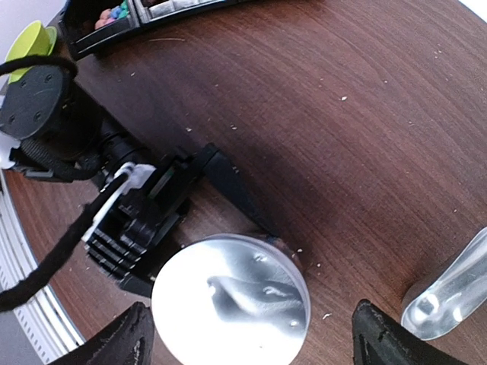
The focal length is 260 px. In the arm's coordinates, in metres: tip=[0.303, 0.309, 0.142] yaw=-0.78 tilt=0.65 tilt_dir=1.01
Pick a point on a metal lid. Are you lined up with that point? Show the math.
Metal lid: at (232, 304)
Spot straight below the gripper: (260, 302)
Offset right in the image ≈ -0.014 m
Offset up in the image ≈ -0.001 m
Image right, in the arm's axes = (cos(yaw), sin(yaw)) = (cos(-0.78), sin(-0.78)) = (0.711, -0.703)
Image up, in the arm's axes = (-sin(yaw), cos(yaw)) = (0.703, 0.711)
Move = offset right × image right + offset up × image up = -0.014 × (0.711, -0.703) + (-0.001) × (0.703, 0.711) = (-0.011, 0.009) m
Goal = tip + move = (0.303, 0.309) + (-0.011, 0.009) = (0.292, 0.318) m
Length of the move = √((-0.011)² + 0.009²) = 0.014 m
Lined up (within 0.02 m)? 0.014 < 0.02, so yes
